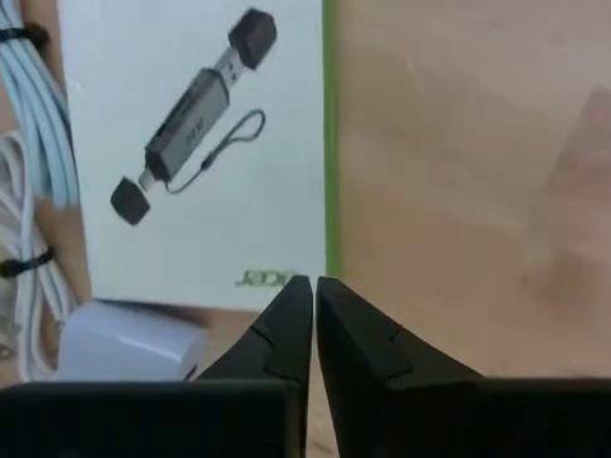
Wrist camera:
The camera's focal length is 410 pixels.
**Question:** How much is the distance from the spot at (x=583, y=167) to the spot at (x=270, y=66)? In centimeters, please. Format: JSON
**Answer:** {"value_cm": 8.9}

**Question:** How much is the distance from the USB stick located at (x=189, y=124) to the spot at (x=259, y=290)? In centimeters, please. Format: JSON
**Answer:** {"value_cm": 5.3}

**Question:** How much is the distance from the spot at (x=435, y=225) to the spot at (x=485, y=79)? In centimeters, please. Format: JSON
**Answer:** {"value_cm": 4.3}

